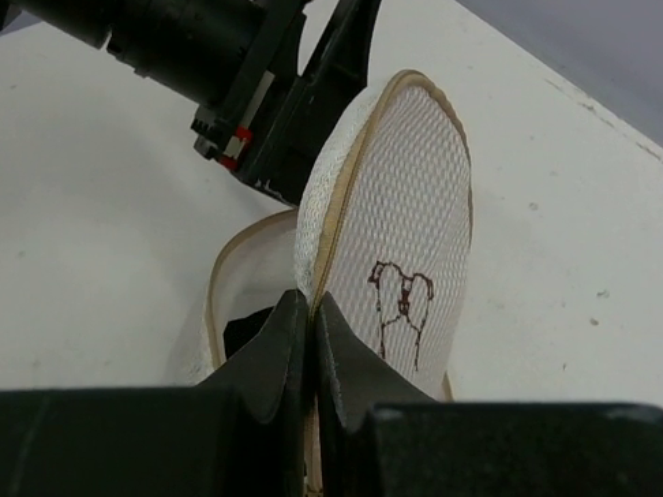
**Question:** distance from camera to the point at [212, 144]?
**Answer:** About 237 millimeters.

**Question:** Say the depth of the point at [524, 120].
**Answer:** 513 millimeters, roughly.

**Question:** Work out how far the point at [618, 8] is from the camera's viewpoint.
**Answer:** Looks like 504 millimeters.

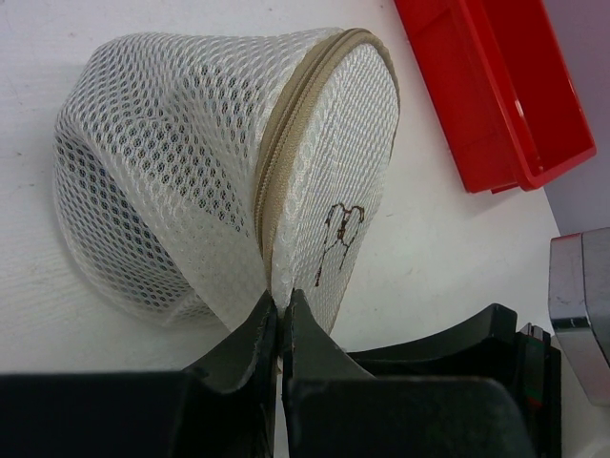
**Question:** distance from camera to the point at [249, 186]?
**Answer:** About 122 millimeters.

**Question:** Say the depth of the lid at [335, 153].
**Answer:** 135 millimeters, roughly.

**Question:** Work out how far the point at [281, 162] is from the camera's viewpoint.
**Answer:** Looks like 115 millimeters.

